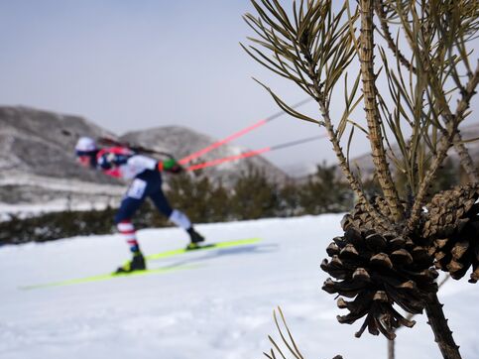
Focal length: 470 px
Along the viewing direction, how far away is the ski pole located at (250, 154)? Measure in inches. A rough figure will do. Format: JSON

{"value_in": 162}

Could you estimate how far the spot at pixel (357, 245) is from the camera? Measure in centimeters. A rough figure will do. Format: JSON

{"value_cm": 132}

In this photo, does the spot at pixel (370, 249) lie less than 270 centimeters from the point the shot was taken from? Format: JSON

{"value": true}

